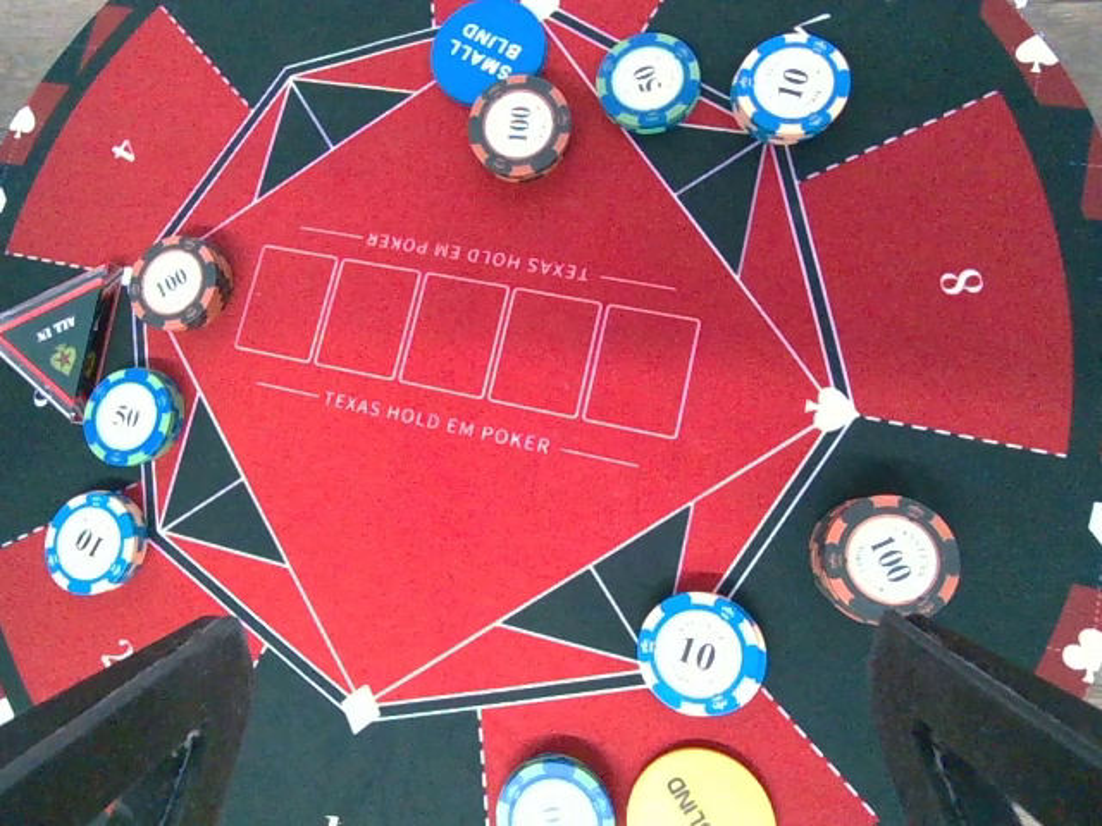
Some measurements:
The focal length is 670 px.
**With only rightward moves allowed in the camera's view, which of the blue-and-white chip @ (x=701, y=646) or the blue disc @ (x=491, y=42) should be moved to close the gap between them? Format: JSON**
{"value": "the blue disc"}

**If this photo were rotated 180 degrees, would the blue-and-white chip @ (x=701, y=646) end up to the left or right of the blue disc @ (x=491, y=42)? Format: JSON**
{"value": "left"}

**To crop the blue-and-white chip @ (x=701, y=646) out of the photo while keeping the blue disc @ (x=491, y=42), which edge should you trim from: top or bottom? Format: JSON**
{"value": "bottom"}

**If a gradient fades the image to black at its top edge, which of the blue-and-white chip @ (x=701, y=646) or the blue disc @ (x=491, y=42) would be dimmed more? Format: JSON**
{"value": "the blue disc"}

